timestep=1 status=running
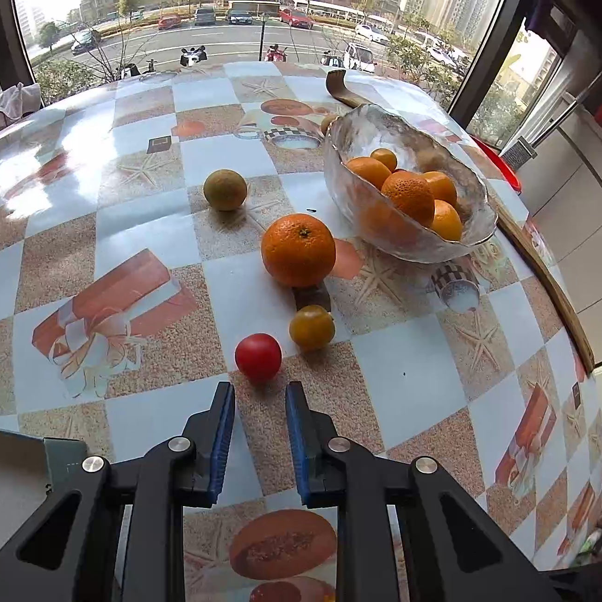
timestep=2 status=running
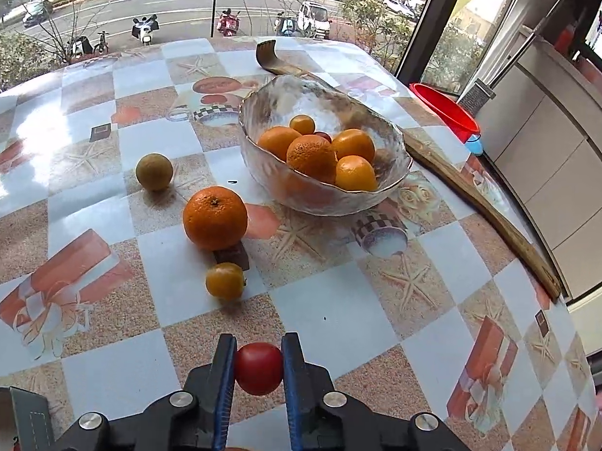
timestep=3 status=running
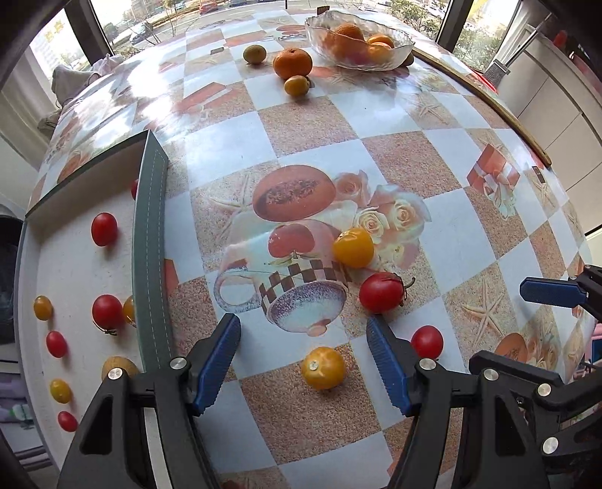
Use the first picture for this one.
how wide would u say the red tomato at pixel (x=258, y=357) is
The red tomato at pixel (x=258, y=357): about 0.8 inches.
